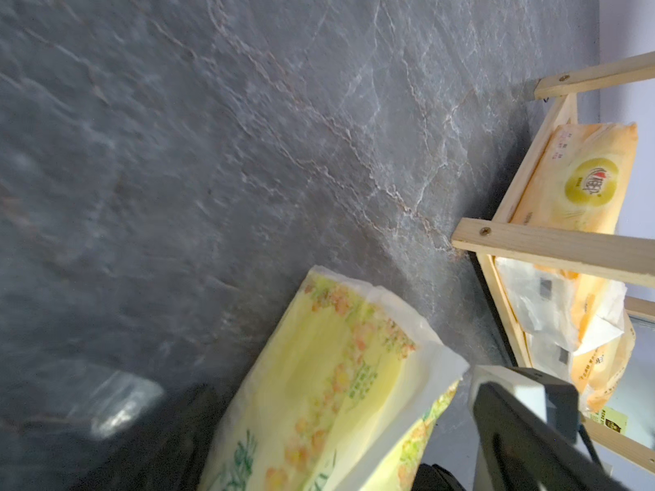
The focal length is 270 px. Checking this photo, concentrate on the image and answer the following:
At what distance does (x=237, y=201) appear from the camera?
0.098 m

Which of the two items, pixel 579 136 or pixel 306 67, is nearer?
pixel 306 67

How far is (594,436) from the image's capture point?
0.954ft

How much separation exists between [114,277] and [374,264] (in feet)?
0.348

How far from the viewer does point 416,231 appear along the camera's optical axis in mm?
161

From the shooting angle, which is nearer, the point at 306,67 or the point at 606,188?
the point at 306,67

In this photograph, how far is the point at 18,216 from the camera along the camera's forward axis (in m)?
0.069

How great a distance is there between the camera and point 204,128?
0.291ft

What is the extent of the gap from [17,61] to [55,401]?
7.9cm

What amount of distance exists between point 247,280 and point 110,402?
5.1 cm

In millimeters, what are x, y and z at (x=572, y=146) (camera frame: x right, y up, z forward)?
(170, 64, 182)

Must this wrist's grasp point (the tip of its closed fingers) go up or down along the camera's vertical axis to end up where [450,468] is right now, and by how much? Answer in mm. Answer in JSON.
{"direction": "down", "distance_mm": 139}

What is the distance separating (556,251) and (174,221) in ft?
0.577

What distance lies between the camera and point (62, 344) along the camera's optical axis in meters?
0.077

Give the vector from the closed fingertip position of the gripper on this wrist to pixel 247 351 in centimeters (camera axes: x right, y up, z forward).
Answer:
(-3.6, 1.1, 1.4)

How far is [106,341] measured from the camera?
0.272 feet

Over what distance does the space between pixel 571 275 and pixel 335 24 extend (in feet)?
0.543

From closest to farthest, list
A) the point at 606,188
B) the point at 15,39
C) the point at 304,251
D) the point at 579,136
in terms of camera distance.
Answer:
the point at 15,39 → the point at 304,251 → the point at 606,188 → the point at 579,136

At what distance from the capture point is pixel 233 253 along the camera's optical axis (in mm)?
100

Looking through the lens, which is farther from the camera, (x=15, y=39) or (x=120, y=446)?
(x=120, y=446)

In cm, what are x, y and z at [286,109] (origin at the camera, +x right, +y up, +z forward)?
(-1.5, 4.7, 10.3)

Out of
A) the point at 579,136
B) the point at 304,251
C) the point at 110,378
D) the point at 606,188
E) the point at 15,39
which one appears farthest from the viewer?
the point at 579,136

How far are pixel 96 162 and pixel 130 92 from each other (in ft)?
0.066

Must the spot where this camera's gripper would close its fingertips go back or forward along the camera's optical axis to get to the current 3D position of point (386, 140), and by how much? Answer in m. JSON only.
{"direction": "forward", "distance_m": 0.039}

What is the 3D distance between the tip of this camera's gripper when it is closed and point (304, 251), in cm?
5.4

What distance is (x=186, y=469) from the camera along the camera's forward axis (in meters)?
0.087

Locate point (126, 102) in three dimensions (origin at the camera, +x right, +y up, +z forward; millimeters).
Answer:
(-54, 36, 77)
